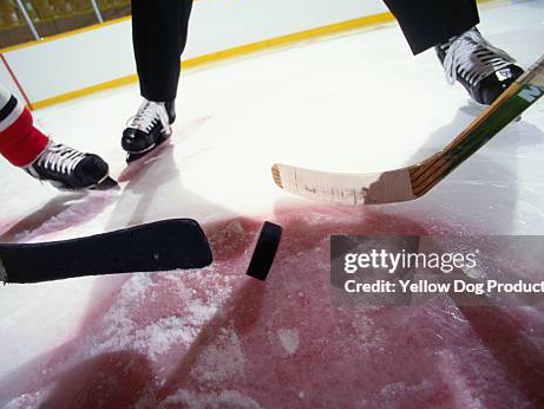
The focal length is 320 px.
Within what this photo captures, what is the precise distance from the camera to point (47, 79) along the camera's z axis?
2.81 meters

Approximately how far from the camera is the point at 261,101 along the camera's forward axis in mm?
1289

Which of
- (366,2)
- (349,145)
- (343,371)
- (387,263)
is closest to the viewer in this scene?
(343,371)

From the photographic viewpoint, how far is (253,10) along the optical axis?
9.10ft

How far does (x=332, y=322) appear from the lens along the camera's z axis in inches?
15.4

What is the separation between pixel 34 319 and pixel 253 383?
375 mm

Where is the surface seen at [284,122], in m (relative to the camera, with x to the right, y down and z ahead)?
(0.04, -0.27, 1.05)

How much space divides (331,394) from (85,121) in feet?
6.40

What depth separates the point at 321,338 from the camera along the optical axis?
1.24 ft

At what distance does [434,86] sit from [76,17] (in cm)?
747

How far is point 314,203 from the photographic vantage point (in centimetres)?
60

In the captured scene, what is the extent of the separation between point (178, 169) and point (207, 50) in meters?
2.35

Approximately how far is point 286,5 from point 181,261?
2.94m

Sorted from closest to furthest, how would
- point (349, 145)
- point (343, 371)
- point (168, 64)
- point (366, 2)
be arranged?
point (343, 371) < point (349, 145) < point (168, 64) < point (366, 2)

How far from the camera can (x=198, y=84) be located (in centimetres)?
193

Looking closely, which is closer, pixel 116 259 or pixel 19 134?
pixel 116 259

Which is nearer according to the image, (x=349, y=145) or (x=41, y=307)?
(x=41, y=307)

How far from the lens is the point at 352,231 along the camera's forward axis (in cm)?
52

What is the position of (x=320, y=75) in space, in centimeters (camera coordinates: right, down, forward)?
(23, -61, 150)

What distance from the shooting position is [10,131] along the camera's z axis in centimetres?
83

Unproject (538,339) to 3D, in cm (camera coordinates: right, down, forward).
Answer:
(27, 14, 34)

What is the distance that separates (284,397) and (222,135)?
2.79 feet

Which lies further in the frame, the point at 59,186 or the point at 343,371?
the point at 59,186
